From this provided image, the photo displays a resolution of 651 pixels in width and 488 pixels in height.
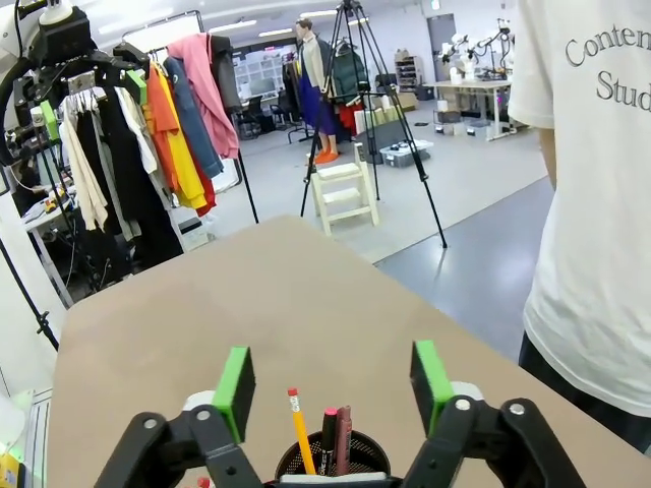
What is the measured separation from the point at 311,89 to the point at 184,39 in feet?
8.548

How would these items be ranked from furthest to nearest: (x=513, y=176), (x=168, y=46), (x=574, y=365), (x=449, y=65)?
(x=449, y=65) → (x=513, y=176) → (x=168, y=46) → (x=574, y=365)

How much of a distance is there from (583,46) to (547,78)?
116 millimetres

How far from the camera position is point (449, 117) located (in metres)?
4.790

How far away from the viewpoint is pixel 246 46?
5.093m

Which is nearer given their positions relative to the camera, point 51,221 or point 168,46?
point 168,46

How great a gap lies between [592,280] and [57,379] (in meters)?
0.850

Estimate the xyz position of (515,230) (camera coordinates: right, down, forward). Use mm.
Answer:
(1351, -165, 2395)

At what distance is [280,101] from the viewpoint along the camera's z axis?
18.918ft

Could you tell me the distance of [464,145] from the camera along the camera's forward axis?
4.185 m

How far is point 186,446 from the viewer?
3.76 inches

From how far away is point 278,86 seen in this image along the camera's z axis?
5647mm

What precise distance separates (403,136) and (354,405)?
153.65 inches

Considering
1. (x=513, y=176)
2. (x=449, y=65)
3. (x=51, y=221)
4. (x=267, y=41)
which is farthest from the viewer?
(x=267, y=41)

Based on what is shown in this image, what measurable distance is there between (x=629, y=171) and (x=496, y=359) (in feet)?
0.925

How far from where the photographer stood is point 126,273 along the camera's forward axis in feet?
9.157

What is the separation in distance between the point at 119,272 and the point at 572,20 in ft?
10.448

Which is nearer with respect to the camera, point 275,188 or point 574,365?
point 574,365

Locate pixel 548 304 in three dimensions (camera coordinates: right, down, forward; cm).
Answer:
(34.9, 8.0, 50.1)

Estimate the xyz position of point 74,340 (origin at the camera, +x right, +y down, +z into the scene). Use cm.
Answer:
(-48.7, 16.9, 59.2)

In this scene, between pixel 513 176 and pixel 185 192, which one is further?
pixel 513 176

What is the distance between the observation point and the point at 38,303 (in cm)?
148.4

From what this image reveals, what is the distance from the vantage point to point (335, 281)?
0.619 m
